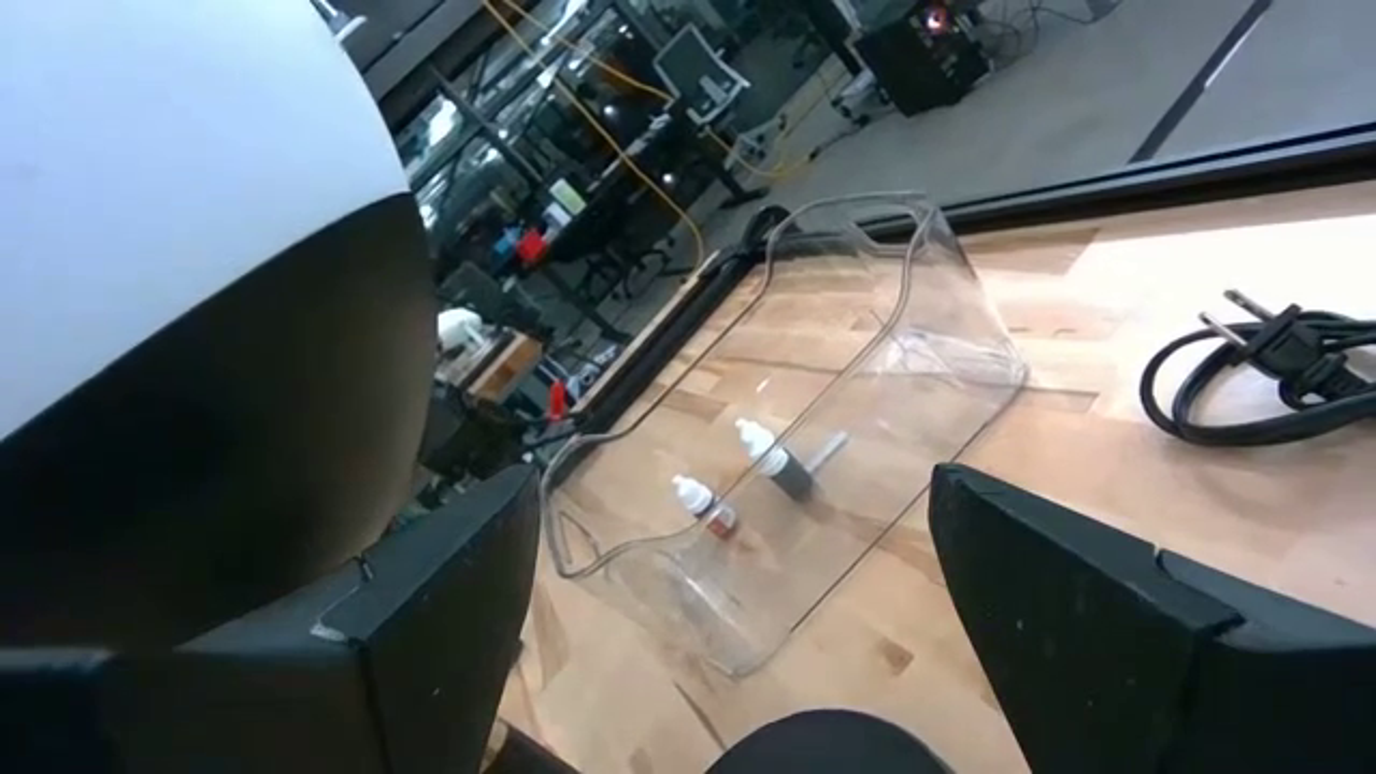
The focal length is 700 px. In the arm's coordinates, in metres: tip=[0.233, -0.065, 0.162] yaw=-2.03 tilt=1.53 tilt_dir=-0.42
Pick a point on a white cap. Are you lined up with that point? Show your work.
White cap: pixel (695, 495)
Where the gripper would land, going straight down: below the picture
Error right in the picture: about -0.132 m
Error up in the picture: about 0.287 m
Picture right, in the arm's axes = (cos(yaw), sin(yaw)) = (cos(-2.03), sin(-2.03)) = (-0.443, -0.896)
Picture up, in the arm's axes = (-sin(yaw), cos(yaw)) = (0.896, -0.443)
Move = error right * picture right + error up * picture up = -0.132 * (-0.443, -0.896) + 0.287 * (0.896, -0.443) = (0.316, -0.009) m
Target = tip + move = (0.233, -0.065) + (0.316, -0.009) = (0.549, -0.074) m
Distance to move = sqrt(0.316^2 + (-0.009)^2) = 0.316 m
Lined up (within 0.02 m)? 0.316 >= 0.02, so no
